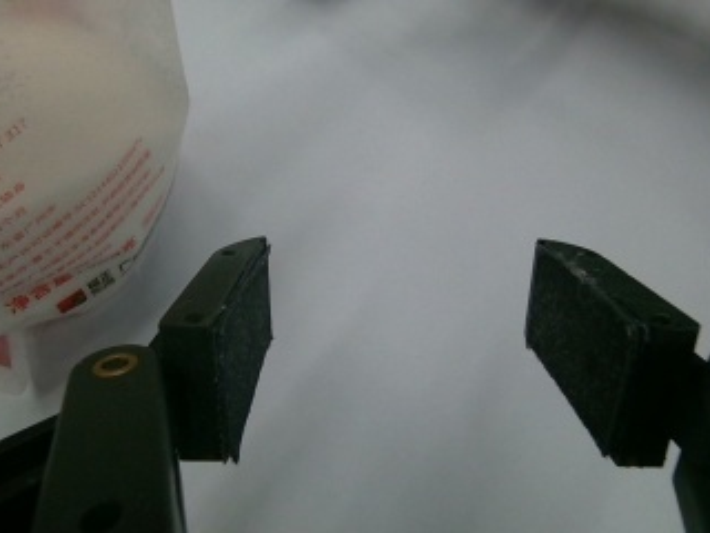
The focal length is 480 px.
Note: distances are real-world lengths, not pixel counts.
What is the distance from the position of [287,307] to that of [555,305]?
11.3 centimetres

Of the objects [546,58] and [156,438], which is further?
[546,58]

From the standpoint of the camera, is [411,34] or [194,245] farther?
[411,34]

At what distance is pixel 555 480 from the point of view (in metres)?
0.18

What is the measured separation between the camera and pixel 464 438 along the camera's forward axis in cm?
18.2

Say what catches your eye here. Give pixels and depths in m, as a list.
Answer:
- pouch (16,167): 0.093 m

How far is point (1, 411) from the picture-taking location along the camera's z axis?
0.15 meters

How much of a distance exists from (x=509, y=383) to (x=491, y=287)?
0.04 metres

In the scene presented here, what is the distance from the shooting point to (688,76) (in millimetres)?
300

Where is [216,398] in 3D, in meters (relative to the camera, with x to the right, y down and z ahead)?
(-0.021, 0.020, 0.074)

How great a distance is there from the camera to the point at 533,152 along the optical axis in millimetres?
248

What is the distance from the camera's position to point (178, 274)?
18.2 centimetres

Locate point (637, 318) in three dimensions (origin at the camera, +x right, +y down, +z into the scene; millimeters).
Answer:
(43, 8, 73)

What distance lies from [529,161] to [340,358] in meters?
0.14

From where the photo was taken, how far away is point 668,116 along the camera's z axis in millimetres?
282

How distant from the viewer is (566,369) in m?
0.09

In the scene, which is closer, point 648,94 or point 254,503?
point 254,503

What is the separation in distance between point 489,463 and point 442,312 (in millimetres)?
60
